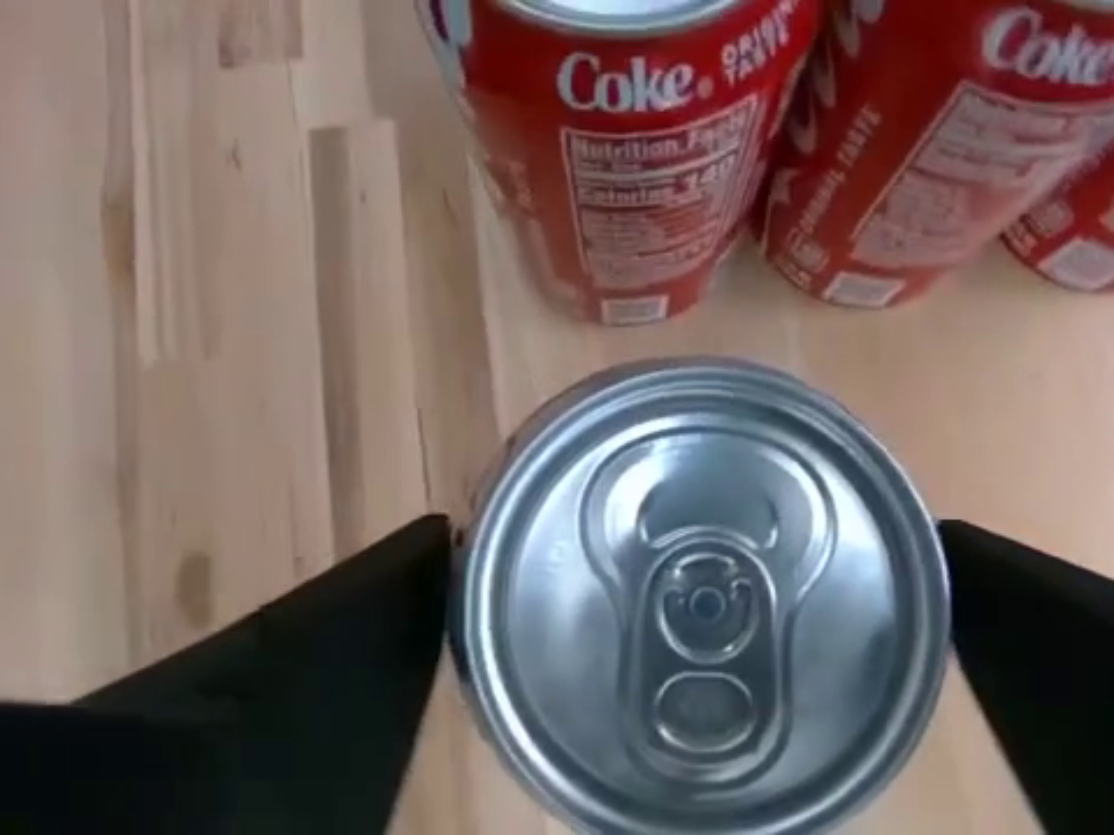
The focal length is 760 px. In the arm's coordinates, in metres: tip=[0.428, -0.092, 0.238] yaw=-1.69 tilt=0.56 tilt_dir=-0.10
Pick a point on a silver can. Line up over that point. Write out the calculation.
Silver can: at (695, 590)
Spot straight below the gripper: (712, 545)
Gap right in the picture: about -0.003 m
Gap up in the picture: about -0.005 m
Picture right, in the arm's axes = (cos(yaw), sin(yaw)) = (cos(-1.69), sin(-1.69)) = (-0.119, -0.993)
Picture up, in the arm's axes = (-sin(yaw), cos(yaw)) = (0.993, -0.119)
Move = gap right * picture right + gap up * picture up = -0.003 * (-0.119, -0.993) + (-0.005) * (0.993, -0.119) = (-0.005, 0.004) m
Goal = tip + move = (0.428, -0.092) + (-0.005, 0.004) = (0.423, -0.088) m
Length of the move = sqrt((-0.005)^2 + 0.004^2) = 0.006 m
Already lined up (within 0.02 m)? 0.006 < 0.02, so yes
